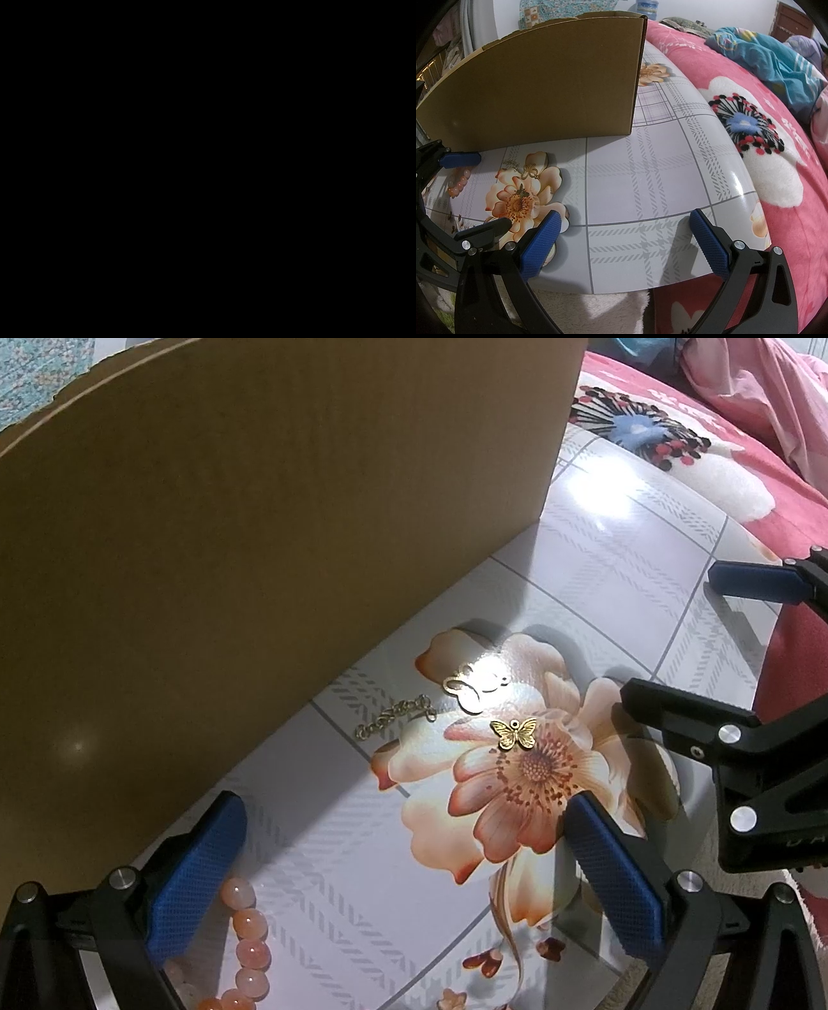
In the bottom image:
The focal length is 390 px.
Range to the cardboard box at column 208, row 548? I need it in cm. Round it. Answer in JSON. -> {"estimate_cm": 6}
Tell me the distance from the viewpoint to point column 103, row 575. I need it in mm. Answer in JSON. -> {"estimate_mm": 44}
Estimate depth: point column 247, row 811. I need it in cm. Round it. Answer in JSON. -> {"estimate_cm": 11}
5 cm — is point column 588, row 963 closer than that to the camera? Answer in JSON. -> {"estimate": false}
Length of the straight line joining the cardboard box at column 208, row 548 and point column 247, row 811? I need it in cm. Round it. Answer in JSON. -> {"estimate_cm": 8}
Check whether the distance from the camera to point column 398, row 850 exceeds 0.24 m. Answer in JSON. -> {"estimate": false}
